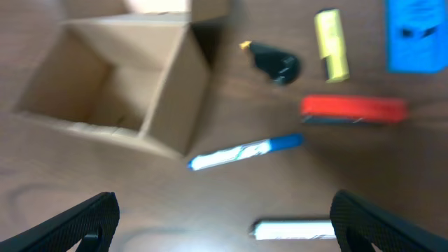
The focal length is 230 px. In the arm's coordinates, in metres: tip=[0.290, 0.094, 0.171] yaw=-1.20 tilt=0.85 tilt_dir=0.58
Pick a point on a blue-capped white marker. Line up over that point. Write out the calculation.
Blue-capped white marker: at (259, 148)
Going straight down, the gripper lands at: (258, 215)
Error right in the picture ≈ 0.005 m
Error up in the picture ≈ 0.074 m
Picture right, in the arm's axes = (cos(yaw), sin(yaw)) = (cos(-1.20), sin(-1.20)) = (0.362, -0.932)
Picture up, in the arm's axes = (-sin(yaw), cos(yaw)) = (0.932, 0.362)
Move = error right · picture right + error up · picture up = 0.005 · (0.362, -0.932) + 0.074 · (0.932, 0.362) = (0.071, 0.022) m
Goal = tip + move = (0.290, 0.094) + (0.071, 0.022) = (0.361, 0.116) m
Distance to move = √(0.071² + 0.022²) = 0.074 m
Lined up before the move (within 0.02 m)? 0.074 ≥ 0.02, so no
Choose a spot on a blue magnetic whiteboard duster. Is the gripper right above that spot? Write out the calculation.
Blue magnetic whiteboard duster: at (417, 31)
Going straight down, the gripper lands at: (258, 215)
Error right in the picture ≈ 0.199 m
Error up in the picture ≈ 0.204 m
Picture right, in the arm's axes = (cos(yaw), sin(yaw)) = (cos(-1.20), sin(-1.20)) = (0.362, -0.932)
Picture up, in the arm's axes = (-sin(yaw), cos(yaw)) = (0.932, 0.362)
Move = error right · picture right + error up · picture up = 0.199 · (0.362, -0.932) + 0.204 · (0.932, 0.362) = (0.262, -0.112) m
Goal = tip + move = (0.290, 0.094) + (0.262, -0.112) = (0.552, -0.018) m
Distance to move = √(0.262² + (-0.112)²) = 0.285 m
Lined up (within 0.02 m)? 0.285 ≥ 0.02, so no
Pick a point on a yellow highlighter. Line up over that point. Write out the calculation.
Yellow highlighter: at (327, 18)
Going straight down, the gripper lands at: (258, 215)
Error right in the picture ≈ 0.108 m
Error up in the picture ≈ 0.251 m
Picture right, in the arm's axes = (cos(yaw), sin(yaw)) = (cos(-1.20), sin(-1.20)) = (0.362, -0.932)
Picture up, in the arm's axes = (-sin(yaw), cos(yaw)) = (0.932, 0.362)
Move = error right · picture right + error up · picture up = 0.108 · (0.362, -0.932) + 0.251 · (0.932, 0.362) = (0.273, -0.010) m
Goal = tip + move = (0.290, 0.094) + (0.273, -0.010) = (0.563, 0.084) m
Distance to move = √(0.273² + (-0.010)²) = 0.273 m
Lined up before the move (within 0.02 m)? 0.273 ≥ 0.02, so no
